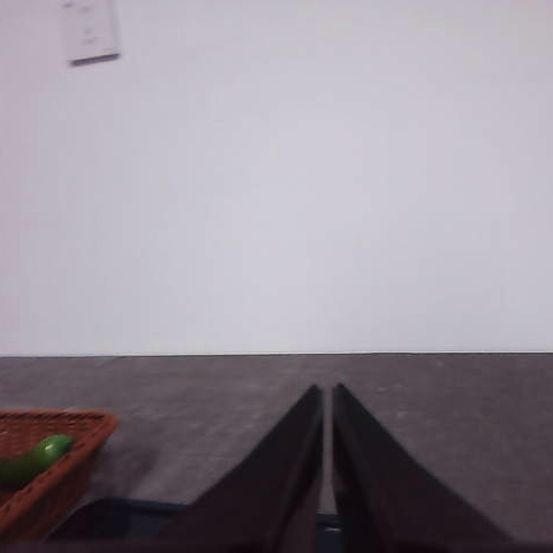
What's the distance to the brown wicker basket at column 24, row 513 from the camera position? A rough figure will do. Its depth is about 37 cm.
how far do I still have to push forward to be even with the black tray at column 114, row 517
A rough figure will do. Approx. 22 cm.
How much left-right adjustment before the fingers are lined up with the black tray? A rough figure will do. Looks like 17 cm left.
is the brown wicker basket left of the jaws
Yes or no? yes
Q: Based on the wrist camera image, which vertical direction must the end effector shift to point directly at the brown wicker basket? Move the hand down.
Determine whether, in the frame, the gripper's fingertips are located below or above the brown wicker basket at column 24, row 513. In the frame, the gripper's fingertips are above the brown wicker basket at column 24, row 513.
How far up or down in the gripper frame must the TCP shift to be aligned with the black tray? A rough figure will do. It's 27 cm down.
